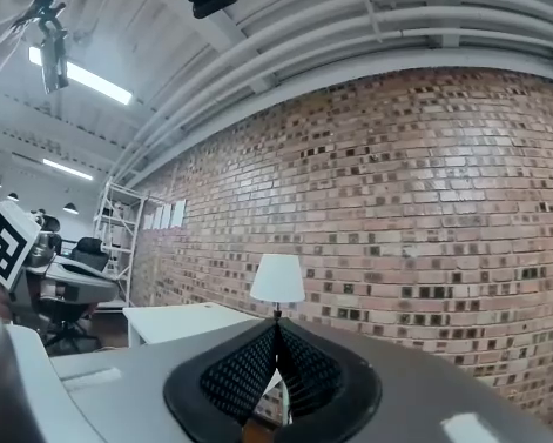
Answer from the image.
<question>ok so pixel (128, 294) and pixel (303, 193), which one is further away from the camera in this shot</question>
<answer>Pixel (128, 294).</answer>
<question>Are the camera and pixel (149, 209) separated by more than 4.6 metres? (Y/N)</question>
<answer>N.</answer>
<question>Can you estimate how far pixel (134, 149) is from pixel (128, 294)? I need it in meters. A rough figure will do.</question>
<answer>2.5 metres.</answer>
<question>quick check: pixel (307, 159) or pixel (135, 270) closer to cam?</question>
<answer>Pixel (307, 159).</answer>
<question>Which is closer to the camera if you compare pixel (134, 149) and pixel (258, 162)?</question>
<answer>Pixel (258, 162).</answer>
